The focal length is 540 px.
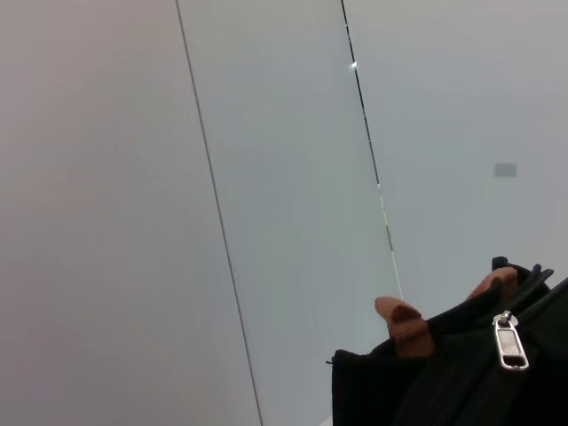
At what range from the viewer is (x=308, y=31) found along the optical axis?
0.826 metres

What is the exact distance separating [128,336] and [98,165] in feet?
0.509

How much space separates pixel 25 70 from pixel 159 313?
242mm

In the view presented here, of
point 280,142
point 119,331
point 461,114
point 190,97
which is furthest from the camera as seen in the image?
point 461,114

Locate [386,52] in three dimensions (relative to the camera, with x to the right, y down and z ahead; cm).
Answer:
(17.8, -26.8, 89.4)

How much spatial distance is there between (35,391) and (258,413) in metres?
0.272

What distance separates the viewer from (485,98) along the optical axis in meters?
0.822

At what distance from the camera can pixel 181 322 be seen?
0.537 m

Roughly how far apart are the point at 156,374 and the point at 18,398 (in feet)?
0.431

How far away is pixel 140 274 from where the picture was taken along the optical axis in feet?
1.656

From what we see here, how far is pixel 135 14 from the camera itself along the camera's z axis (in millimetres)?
546

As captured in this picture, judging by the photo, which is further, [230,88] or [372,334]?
[372,334]

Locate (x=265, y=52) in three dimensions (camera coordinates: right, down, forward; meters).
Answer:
(-0.016, -0.218, 0.727)

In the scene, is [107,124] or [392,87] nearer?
[107,124]

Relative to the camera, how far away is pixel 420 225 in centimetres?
90.4

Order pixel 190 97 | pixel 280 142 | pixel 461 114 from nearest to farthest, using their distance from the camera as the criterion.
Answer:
pixel 190 97 → pixel 280 142 → pixel 461 114

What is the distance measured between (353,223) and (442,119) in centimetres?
21.6

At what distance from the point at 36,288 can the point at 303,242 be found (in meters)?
0.384

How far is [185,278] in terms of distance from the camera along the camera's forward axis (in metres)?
0.549

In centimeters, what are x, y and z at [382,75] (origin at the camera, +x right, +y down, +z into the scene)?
(17.3, -23.3, 90.3)

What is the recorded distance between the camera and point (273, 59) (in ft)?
2.423

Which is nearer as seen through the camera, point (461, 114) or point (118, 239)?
point (118, 239)

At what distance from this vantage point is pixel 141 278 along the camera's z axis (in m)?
0.504
